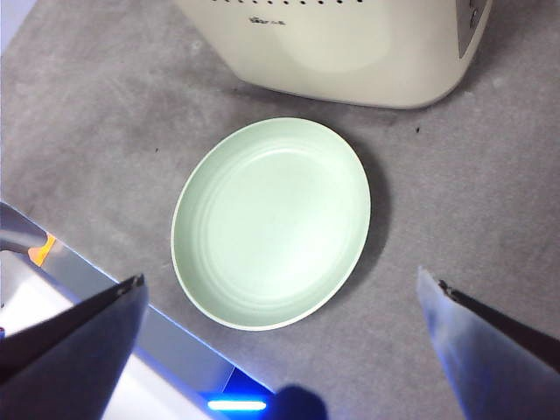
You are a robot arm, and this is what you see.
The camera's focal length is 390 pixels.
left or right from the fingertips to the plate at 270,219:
left
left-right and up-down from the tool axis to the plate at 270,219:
left 1cm, down 7cm
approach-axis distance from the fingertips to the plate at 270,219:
23cm
